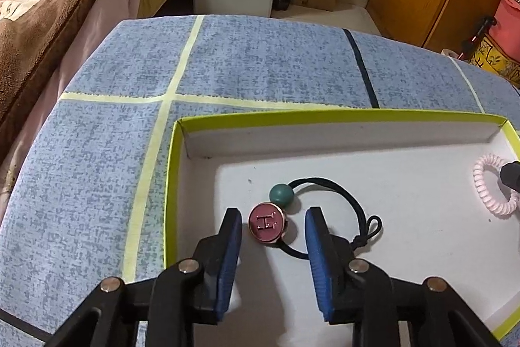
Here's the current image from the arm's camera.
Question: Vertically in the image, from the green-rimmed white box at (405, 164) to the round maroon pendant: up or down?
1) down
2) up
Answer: 1

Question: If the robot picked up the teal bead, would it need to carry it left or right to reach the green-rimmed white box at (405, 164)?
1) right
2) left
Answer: 1

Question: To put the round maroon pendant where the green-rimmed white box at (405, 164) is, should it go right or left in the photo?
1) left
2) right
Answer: 2

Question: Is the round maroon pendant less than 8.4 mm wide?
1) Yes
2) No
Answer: 2

